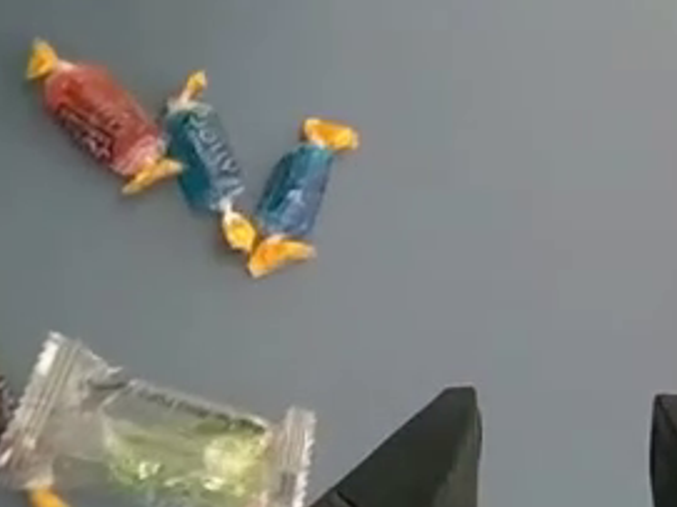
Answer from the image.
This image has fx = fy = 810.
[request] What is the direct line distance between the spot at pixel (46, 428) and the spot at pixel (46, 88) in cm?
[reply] About 9.8 centimetres.
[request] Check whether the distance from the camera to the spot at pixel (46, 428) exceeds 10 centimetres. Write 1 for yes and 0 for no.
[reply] 1
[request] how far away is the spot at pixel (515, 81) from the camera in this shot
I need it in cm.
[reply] About 30.8 centimetres.
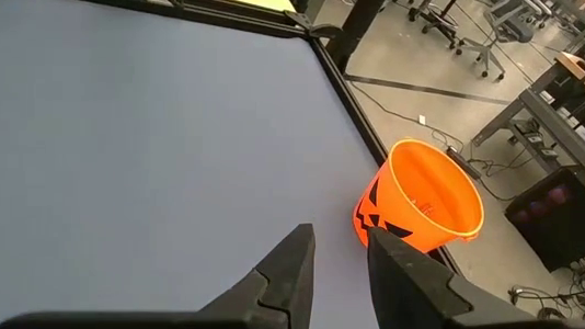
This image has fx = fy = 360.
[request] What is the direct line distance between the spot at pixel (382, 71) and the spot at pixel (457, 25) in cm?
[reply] About 221.8 centimetres.
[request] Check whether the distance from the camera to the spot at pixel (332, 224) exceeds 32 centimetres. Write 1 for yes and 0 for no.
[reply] 1
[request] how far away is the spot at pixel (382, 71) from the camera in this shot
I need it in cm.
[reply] About 289.0 centimetres.
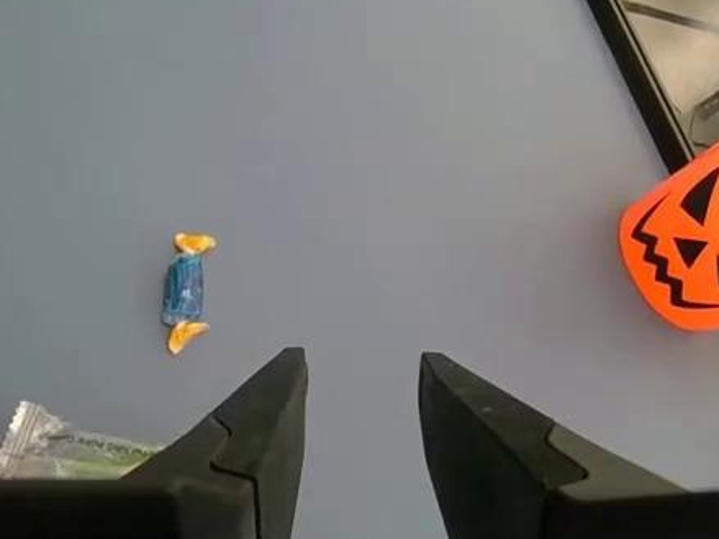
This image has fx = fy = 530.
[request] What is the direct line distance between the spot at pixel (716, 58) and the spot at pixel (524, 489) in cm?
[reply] About 360.3 centimetres.
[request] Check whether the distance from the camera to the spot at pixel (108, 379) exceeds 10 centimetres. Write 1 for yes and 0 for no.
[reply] 1
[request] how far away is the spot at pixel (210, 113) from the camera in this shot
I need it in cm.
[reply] About 28.9 centimetres.
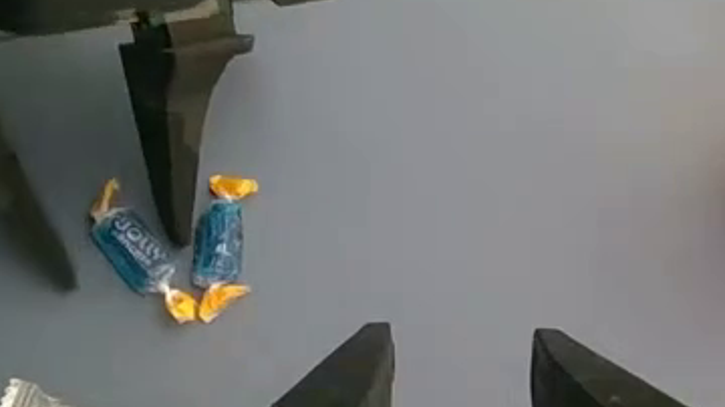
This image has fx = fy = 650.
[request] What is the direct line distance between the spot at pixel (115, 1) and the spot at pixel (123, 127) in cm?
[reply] About 11.6 centimetres.
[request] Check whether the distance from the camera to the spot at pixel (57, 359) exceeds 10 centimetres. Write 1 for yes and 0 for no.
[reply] 1
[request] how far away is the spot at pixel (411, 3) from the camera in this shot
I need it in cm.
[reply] About 34.2 centimetres.
